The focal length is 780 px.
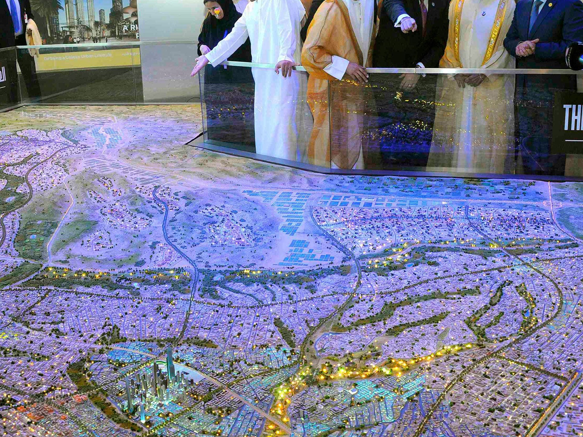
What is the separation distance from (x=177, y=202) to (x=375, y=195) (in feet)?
3.96

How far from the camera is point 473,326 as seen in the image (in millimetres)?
3059

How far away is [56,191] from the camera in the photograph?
16.6 feet

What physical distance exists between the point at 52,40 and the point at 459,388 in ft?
28.7

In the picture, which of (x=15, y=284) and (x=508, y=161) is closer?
(x=15, y=284)

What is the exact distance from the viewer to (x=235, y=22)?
6830mm

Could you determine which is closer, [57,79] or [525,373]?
[525,373]

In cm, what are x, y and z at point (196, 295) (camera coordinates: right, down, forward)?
(-42, 34, 342)

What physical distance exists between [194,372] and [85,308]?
2.60ft

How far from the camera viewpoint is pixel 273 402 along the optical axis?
2.54 meters

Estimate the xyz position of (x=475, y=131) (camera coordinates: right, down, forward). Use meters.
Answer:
(1.16, -0.55, 4.94)

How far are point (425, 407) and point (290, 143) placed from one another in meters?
3.22

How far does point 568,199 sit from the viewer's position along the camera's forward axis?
15.0 ft

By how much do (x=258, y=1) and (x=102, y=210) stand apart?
2.01m

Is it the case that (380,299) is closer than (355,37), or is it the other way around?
(380,299)

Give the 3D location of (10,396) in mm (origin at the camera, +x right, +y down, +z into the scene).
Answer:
(-941, 597, 2581)

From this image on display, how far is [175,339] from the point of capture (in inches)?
118

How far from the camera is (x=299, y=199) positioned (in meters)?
4.70

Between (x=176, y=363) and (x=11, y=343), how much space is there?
69 centimetres

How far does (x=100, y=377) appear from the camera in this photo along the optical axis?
2.72 m

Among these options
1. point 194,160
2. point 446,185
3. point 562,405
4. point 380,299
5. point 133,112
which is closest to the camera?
point 562,405

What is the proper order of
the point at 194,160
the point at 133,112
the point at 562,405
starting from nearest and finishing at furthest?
the point at 562,405, the point at 194,160, the point at 133,112

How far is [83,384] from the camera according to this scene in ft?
8.76
